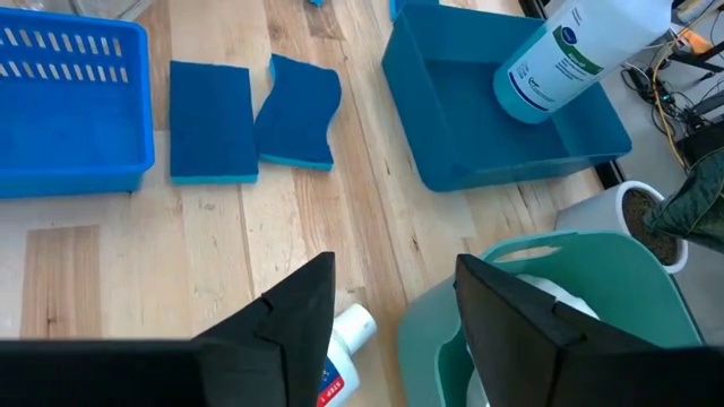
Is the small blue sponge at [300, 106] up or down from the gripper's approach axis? For pointing at the small blue sponge at [300, 106], the required vertical shift in the gripper's frame is up.
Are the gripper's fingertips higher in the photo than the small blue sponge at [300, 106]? No.
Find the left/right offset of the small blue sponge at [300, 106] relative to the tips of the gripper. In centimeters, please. 6.6 centimeters left to line up with the small blue sponge at [300, 106].
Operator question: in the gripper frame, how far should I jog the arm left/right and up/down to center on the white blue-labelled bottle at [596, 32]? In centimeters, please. To center the white blue-labelled bottle at [596, 32] on the tool axis, the gripper moves 21.0 centimeters right and 8.8 centimeters up.
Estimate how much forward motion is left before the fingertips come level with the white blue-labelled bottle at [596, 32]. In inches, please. 11.2 inches more.
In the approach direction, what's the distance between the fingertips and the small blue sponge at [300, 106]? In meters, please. 0.246 meters along the approach axis.
